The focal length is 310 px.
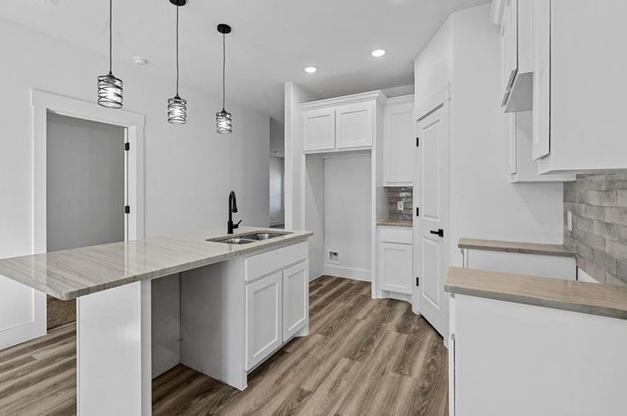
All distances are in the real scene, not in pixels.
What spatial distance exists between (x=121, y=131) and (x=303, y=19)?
12.7ft

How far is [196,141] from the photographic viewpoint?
4.26 m

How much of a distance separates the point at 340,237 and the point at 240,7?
3236mm

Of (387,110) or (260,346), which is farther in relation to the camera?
(387,110)

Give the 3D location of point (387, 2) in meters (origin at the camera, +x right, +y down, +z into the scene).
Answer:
(0.56, -1.57, 2.33)

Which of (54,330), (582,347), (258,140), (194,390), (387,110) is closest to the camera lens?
(582,347)

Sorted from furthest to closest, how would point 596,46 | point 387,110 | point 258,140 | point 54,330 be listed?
point 258,140
point 387,110
point 54,330
point 596,46

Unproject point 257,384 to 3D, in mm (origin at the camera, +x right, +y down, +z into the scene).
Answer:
(-373, 1155, 2110)

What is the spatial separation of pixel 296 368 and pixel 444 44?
2.86 metres

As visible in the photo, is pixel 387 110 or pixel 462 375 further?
pixel 387 110

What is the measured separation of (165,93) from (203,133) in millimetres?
724

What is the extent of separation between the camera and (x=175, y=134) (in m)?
3.96

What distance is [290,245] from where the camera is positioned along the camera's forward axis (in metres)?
2.48

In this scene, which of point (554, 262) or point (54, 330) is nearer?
point (554, 262)

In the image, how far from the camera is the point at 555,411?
1.13m

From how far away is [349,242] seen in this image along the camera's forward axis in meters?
4.67

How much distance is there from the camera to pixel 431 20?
260 centimetres

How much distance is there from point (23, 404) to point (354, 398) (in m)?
1.99

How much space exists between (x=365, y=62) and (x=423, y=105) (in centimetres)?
89

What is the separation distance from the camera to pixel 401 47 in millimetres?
3072

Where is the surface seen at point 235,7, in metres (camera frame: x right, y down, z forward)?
(-0.61, -1.58, 2.36)

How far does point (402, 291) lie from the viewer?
366 cm

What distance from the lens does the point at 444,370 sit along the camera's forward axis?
2.33 metres
